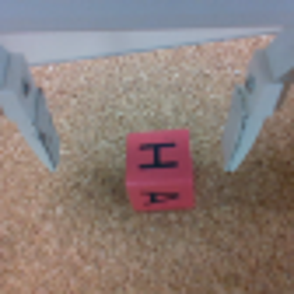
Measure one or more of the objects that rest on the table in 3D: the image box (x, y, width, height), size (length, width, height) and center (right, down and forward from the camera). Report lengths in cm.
1. red letter cube: [126, 130, 70, 80]; [3.5, 3.5, 3.5]; [0.8, 1.5, 21.1] cm

